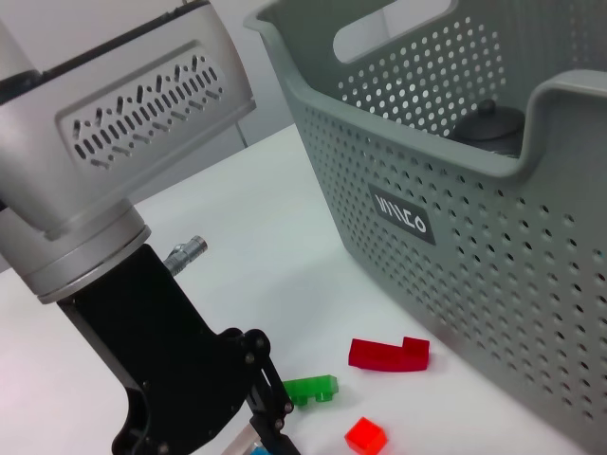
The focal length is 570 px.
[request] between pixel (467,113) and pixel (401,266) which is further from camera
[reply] pixel (467,113)
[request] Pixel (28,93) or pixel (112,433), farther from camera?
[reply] pixel (112,433)
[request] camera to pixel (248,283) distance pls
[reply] about 0.475 meters
